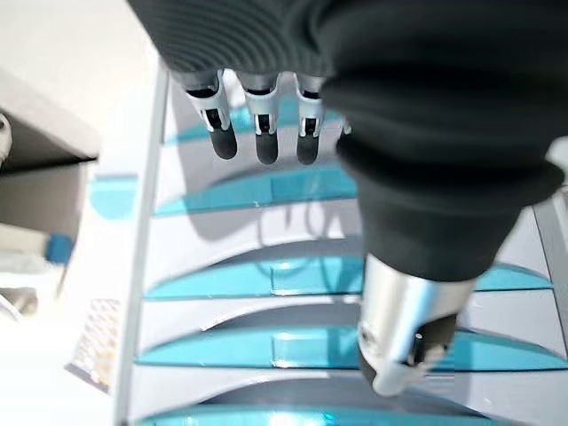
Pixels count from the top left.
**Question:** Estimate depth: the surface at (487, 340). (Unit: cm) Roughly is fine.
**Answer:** 24 cm.

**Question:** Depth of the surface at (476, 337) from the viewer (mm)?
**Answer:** 241 mm.

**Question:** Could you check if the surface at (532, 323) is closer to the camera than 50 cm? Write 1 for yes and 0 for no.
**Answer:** 1

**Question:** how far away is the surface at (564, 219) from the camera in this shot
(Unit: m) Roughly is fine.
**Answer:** 0.26 m.

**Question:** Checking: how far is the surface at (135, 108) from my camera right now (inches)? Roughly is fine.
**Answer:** 23 in.

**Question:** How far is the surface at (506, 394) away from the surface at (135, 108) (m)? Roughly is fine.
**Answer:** 0.73 m.

